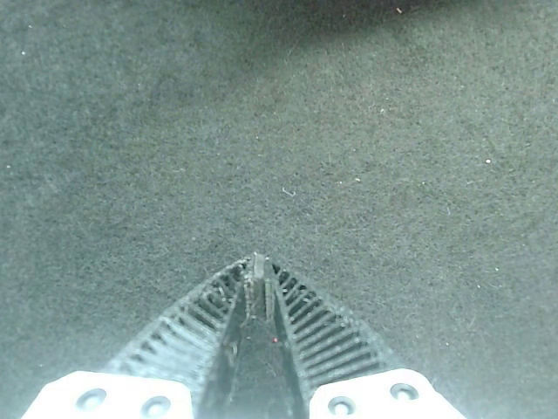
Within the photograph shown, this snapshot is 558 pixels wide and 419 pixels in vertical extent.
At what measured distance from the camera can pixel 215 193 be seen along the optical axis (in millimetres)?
152

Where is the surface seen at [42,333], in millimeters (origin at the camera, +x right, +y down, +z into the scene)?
(-83, 47, 143)

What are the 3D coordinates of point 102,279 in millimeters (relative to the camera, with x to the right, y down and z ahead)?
(-62, 27, 143)

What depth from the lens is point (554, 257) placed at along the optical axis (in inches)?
5.60

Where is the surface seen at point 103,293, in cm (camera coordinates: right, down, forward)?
(-6.1, 3.2, 14.2)

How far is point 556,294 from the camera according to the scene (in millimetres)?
141

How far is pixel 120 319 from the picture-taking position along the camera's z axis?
142 mm

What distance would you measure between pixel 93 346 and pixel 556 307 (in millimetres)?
166

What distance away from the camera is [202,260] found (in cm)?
14.2

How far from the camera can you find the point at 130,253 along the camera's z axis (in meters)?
0.144

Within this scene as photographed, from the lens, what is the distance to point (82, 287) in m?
0.143

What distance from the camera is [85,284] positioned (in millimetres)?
143

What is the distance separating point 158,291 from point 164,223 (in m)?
0.025

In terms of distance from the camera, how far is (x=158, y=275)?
0.143m
